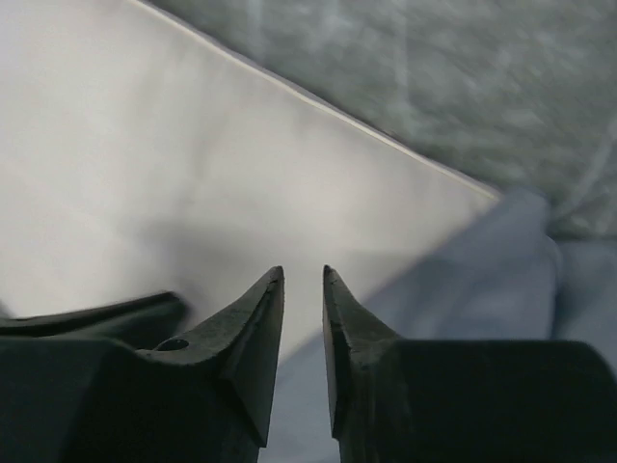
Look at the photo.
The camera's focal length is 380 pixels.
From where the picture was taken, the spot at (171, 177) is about 25 centimetres away.
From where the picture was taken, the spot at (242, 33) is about 29 centimetres away.
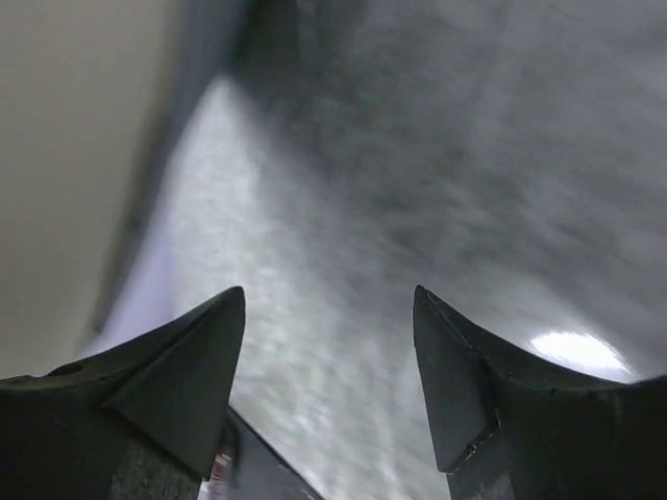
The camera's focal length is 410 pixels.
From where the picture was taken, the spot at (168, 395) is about 9 centimetres away.
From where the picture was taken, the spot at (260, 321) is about 40 centimetres away.
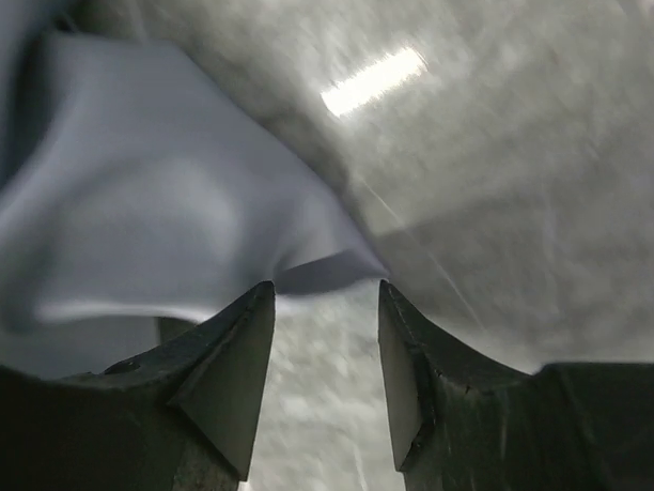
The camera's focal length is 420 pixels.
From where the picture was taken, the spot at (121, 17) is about 15 centimetres away.
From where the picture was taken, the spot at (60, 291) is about 15 centimetres away.
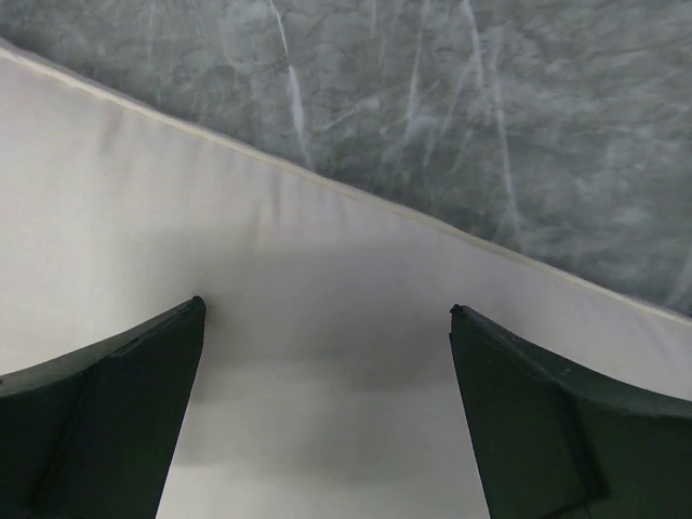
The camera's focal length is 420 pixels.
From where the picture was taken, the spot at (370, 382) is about 17 centimetres away.
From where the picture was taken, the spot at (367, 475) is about 16 centimetres away.
